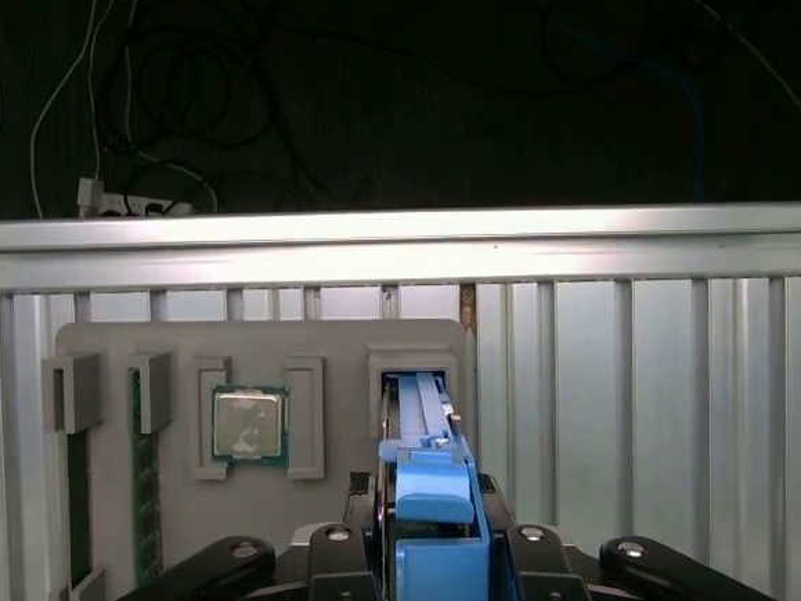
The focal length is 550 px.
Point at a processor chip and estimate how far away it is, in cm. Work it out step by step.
Pixel: (249, 428)
Edge pixels: (211, 423), (286, 425)
Span in the image = √((286 − 211)² + (425 − 423)²) = 75 px
Actual span ≈ 3.6 cm
Depth = focal length × actual span / span in the image = 550 × 3.6 / 75 = 26.4 cm
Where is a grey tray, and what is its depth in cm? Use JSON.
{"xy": [325, 339], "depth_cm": 27.4}
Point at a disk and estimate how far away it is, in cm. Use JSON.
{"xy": [429, 461], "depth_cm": 12.9}
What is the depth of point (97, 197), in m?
1.084
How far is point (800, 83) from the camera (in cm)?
111.1
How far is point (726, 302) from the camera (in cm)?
28.1
